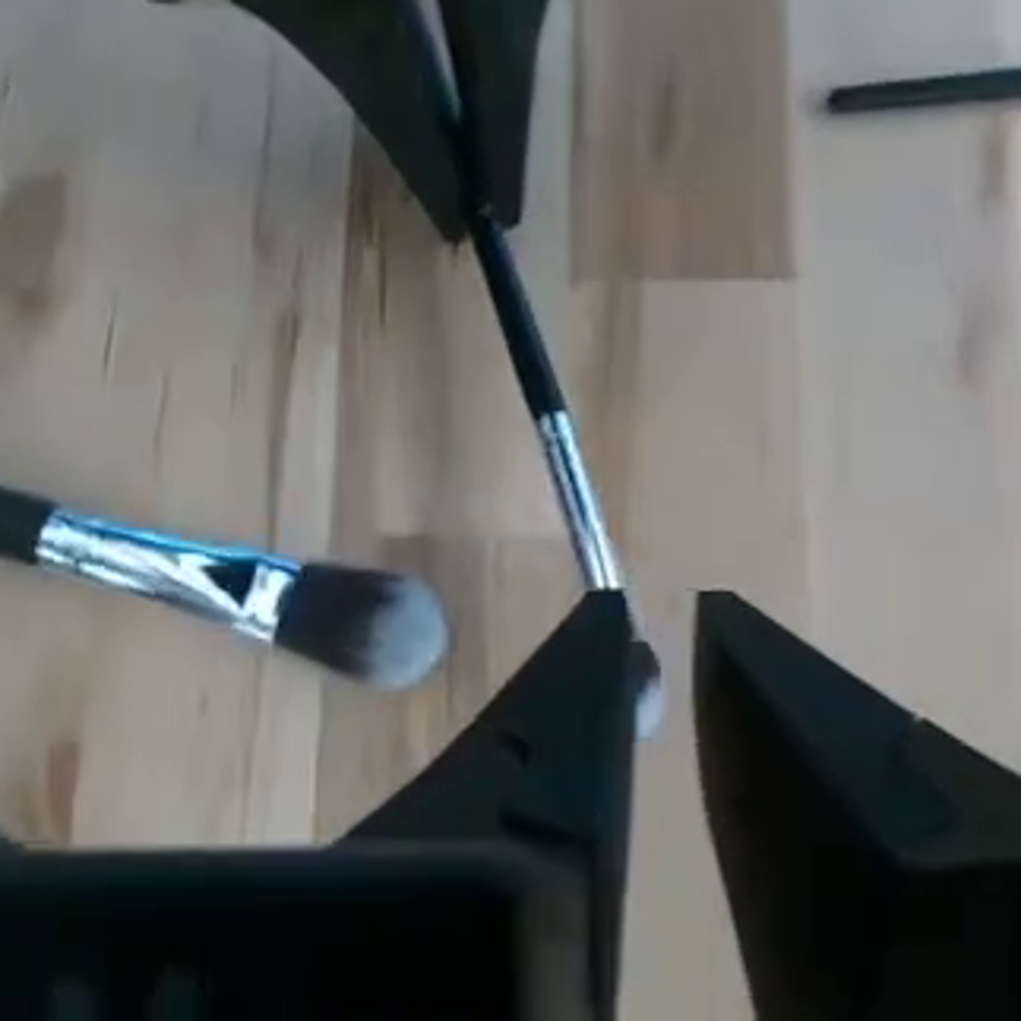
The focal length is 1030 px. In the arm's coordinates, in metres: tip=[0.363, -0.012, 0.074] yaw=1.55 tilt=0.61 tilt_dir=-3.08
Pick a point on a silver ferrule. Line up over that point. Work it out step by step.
Silver ferrule: at (156, 564)
Going straight down, the gripper lands at: (663, 663)
Offset right in the image ≈ -0.090 m
Offset up in the image ≈ 0.017 m
Image right, in the arm's axes = (cos(yaw), sin(yaw)) = (cos(1.55), sin(1.55)) = (0.021, 1.000)
Image up, in the arm's axes = (-sin(yaw), cos(yaw)) = (-1.000, 0.021)
Move = offset right × image right + offset up × image up = -0.090 × (0.021, 1.000) + 0.017 × (-1.000, 0.021) = (-0.019, -0.090) m
Goal = tip + move = (0.363, -0.012) + (-0.019, -0.090) = (0.344, -0.102) m
Length of the move = √((-0.019)² + (-0.090)²) = 0.092 m
Lined up before moving (within 0.02 m)? 0.092 ≥ 0.02, so no
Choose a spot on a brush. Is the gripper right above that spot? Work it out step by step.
Brush: at (346, 614)
Going straight down, the gripper lands at: (663, 663)
Offset right in the image ≈ -0.056 m
Offset up in the image ≈ 0.008 m
Image right, in the arm's axes = (cos(yaw), sin(yaw)) = (cos(1.55), sin(1.55)) = (0.021, 1.000)
Image up, in the arm's axes = (-sin(yaw), cos(yaw)) = (-1.000, 0.021)
Move = offset right × image right + offset up × image up = -0.056 × (0.021, 1.000) + 0.008 × (-1.000, 0.021) = (-0.009, -0.056) m
Goal = tip + move = (0.363, -0.012) + (-0.009, -0.056) = (0.354, -0.068) m
Length of the move = √((-0.009)² + (-0.056)²) = 0.057 m
Lined up (within 0.02 m)? 0.057 ≥ 0.02, so no
